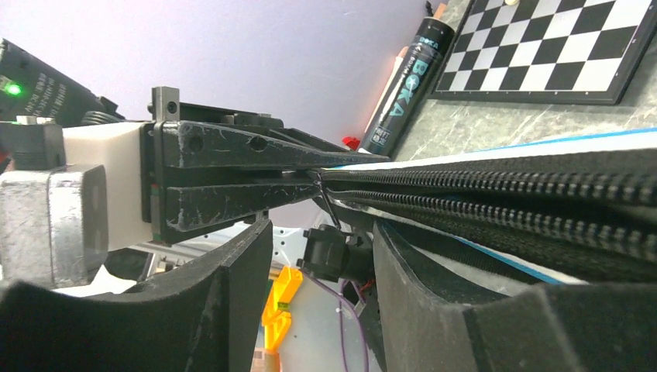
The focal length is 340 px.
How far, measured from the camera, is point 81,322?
42 mm

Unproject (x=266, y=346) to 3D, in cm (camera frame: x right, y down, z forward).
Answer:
(-17.2, 41.1, 85.2)

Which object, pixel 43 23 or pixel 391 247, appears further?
pixel 43 23

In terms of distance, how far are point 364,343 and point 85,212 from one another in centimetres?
54.1

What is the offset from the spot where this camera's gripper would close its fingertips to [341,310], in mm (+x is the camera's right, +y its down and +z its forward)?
(19, 228, 510)

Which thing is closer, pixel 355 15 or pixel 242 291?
pixel 242 291

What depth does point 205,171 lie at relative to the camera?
16.9cm

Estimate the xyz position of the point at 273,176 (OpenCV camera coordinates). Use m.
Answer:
(-0.035, -0.005, 0.192)

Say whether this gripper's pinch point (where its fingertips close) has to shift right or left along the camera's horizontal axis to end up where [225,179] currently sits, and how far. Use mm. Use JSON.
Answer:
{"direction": "left", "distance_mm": 51}

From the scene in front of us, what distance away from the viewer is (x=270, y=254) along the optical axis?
0.465 ft

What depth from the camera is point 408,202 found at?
115mm

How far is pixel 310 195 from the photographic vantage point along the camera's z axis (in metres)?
0.20

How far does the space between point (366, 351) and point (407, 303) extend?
544mm

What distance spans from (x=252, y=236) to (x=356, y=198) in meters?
0.05

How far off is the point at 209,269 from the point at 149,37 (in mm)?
692

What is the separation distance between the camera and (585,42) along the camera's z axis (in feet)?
1.25

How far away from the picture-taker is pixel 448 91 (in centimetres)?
56.9

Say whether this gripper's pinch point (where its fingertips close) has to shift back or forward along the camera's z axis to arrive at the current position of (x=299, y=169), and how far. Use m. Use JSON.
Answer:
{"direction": "forward", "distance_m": 0.043}

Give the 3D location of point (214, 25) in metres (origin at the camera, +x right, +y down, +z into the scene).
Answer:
(-0.232, -0.308, 0.649)

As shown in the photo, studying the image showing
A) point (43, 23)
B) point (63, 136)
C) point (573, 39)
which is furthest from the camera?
point (43, 23)

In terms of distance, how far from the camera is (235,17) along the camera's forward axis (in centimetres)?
65.2

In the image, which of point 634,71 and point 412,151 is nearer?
point 634,71

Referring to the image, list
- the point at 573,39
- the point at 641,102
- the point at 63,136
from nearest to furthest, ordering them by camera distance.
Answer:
the point at 63,136 → the point at 641,102 → the point at 573,39

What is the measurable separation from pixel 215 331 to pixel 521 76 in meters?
0.49

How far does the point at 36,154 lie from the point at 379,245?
12.1 centimetres

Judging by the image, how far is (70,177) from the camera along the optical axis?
0.370 feet

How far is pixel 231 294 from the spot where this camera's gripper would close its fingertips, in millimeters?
64
